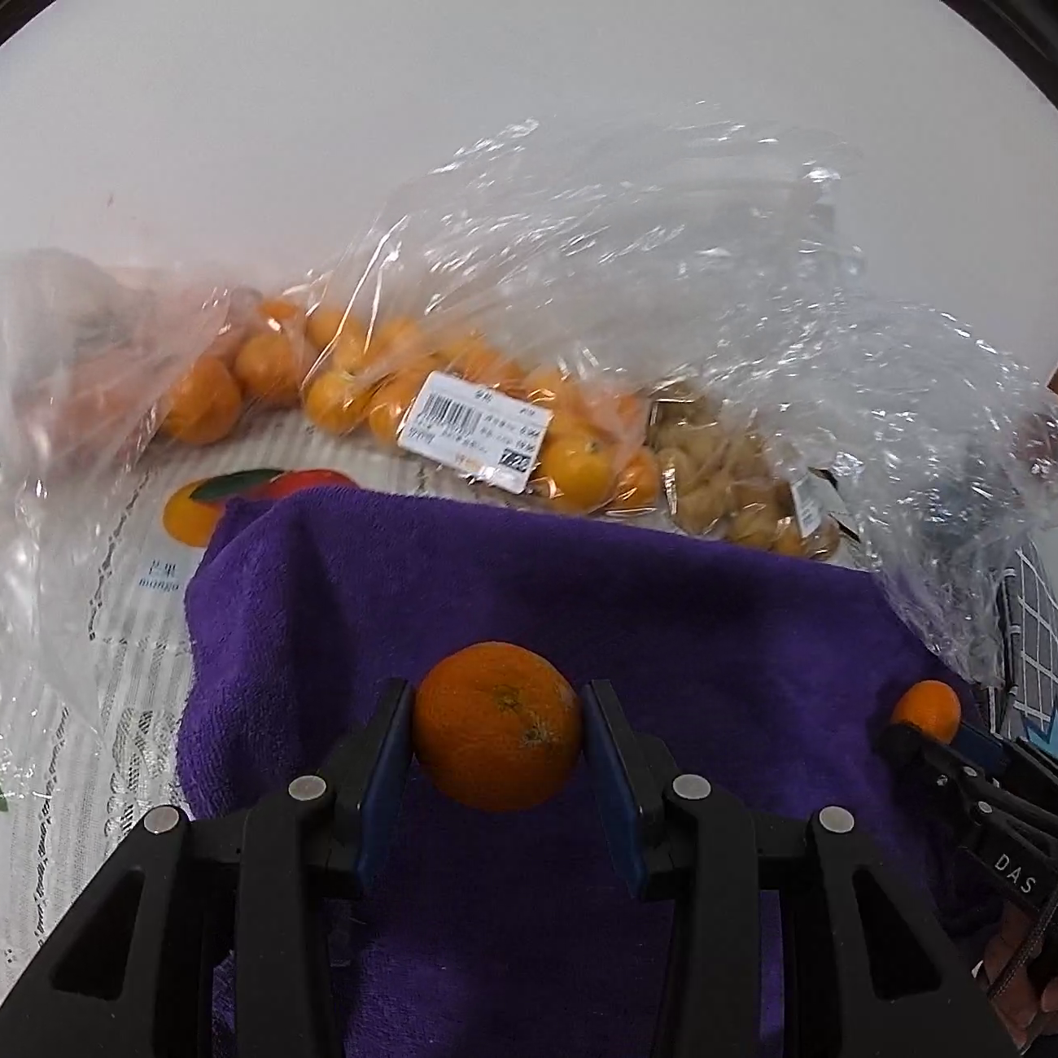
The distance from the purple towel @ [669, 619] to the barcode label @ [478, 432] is 10.8cm.
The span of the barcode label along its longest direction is 5.8cm.
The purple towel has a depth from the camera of 18.4cm.
